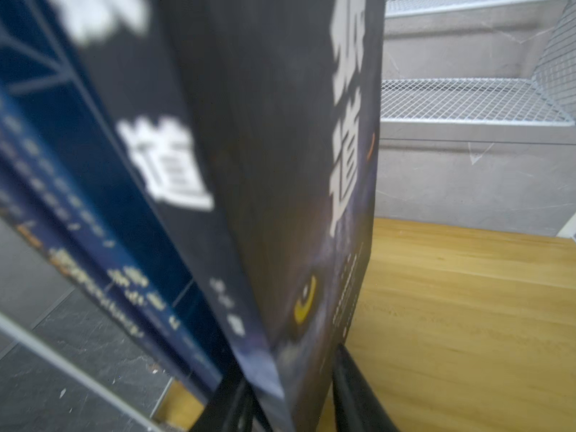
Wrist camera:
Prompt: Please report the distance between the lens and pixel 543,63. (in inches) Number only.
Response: 10

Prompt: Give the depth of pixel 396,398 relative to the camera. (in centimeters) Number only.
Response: 14

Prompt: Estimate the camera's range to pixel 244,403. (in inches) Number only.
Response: 3

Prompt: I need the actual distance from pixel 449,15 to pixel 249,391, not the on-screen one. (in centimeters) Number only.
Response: 38

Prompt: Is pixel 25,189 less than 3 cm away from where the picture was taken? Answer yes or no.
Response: No

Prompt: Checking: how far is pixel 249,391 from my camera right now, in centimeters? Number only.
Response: 8

